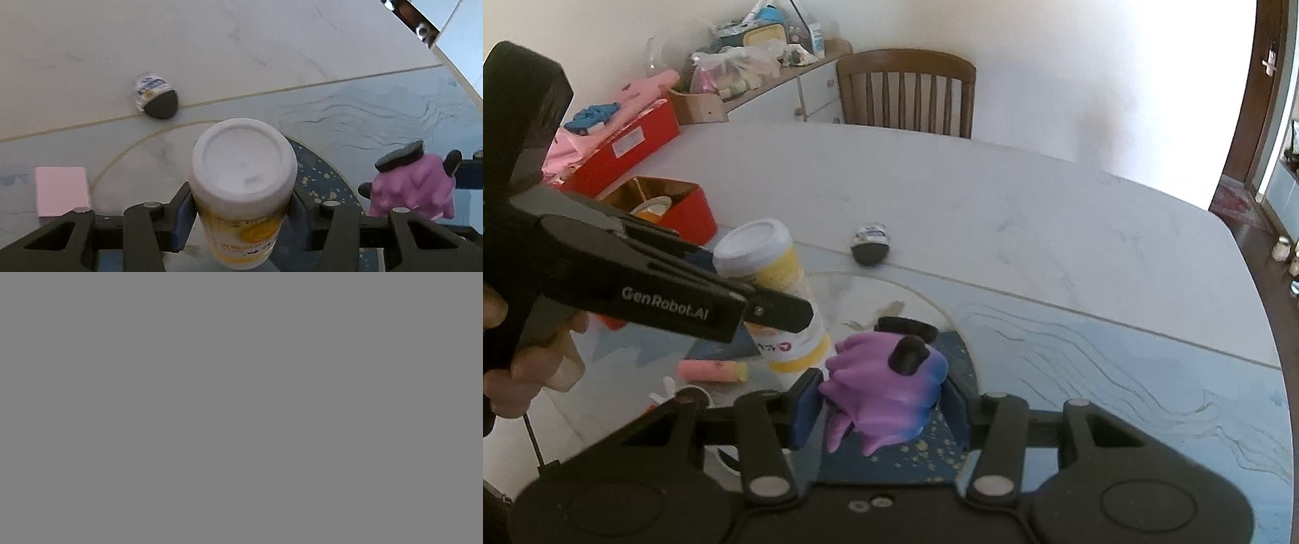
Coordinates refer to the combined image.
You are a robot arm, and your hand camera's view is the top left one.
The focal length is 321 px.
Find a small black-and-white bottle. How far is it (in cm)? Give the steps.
Pixel: (155, 99)
Opposite edges: (134, 85), (177, 111)
Span in pixels = sqrt((177 - 134)^2 + (111 - 85)^2) = 50 px
Physical span: about 4.7 cm
Distance = focal length * physical span / span in pixels = 321 * 4.7 / 50 = 30.2 cm
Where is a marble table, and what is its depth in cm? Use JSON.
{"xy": [159, 33], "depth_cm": 36.1}
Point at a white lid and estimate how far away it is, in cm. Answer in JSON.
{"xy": [243, 191], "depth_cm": 11.3}
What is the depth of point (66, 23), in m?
0.345
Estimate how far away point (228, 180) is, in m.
0.116
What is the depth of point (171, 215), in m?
0.106
